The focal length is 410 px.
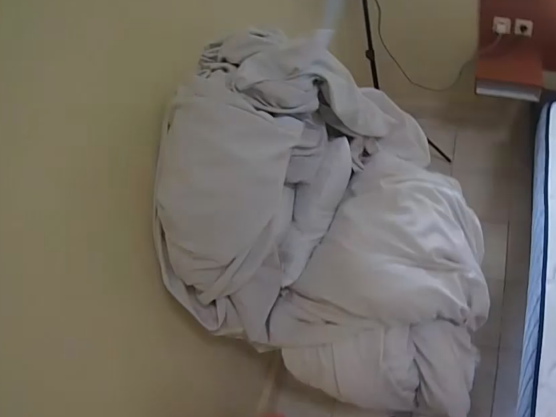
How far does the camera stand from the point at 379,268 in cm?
85.4

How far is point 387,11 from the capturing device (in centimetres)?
158.7

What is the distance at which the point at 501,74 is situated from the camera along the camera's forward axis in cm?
166.8

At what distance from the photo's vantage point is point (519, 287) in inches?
59.93

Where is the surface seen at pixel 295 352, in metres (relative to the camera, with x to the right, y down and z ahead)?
(0.037, 0.368, 1.011)

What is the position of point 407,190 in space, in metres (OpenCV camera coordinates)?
(0.286, -0.043, 0.882)

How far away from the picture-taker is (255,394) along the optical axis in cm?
147.9

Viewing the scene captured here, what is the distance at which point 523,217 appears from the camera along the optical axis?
1763mm

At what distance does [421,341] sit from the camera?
907 mm

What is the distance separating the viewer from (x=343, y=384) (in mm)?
928

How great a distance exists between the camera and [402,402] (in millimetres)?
927
